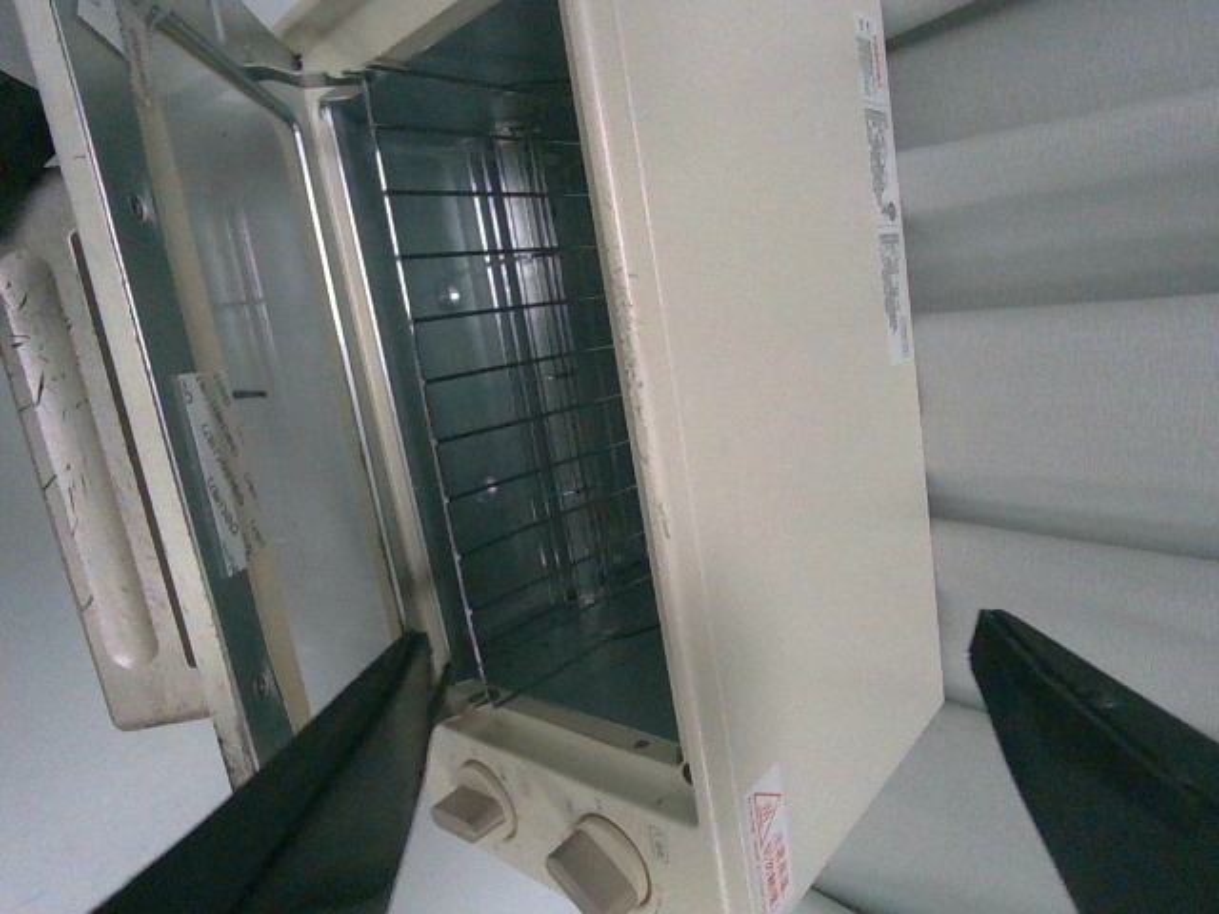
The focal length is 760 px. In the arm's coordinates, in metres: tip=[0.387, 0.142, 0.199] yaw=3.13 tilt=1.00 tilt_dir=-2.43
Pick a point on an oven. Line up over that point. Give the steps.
Oven: pixel (762, 381)
Where the gripper would land: (234, 574)
Gap right in the image ~ 0.144 m
Gap up in the image ~ 0.062 m
Image right, in the arm's axes = (cos(yaw), sin(yaw)) = (cos(3.13), sin(3.13)) = (-1.000, 0.012)
Image up, in the arm's axes = (-sin(yaw), cos(yaw)) = (-0.012, -1.000)
Move = gap right * image right + gap up * image up = 0.144 * (-1.000, 0.012) + 0.062 * (-0.012, -1.000) = (-0.145, -0.060) m
Goal = tip + move = (0.387, 0.142) + (-0.145, -0.060) = (0.242, 0.082) m
Distance to move = sqrt((-0.145)**2 + (-0.060)**2) = 0.157 m
Lined up already (within 0.02 m)? 0.157 >= 0.02, so no
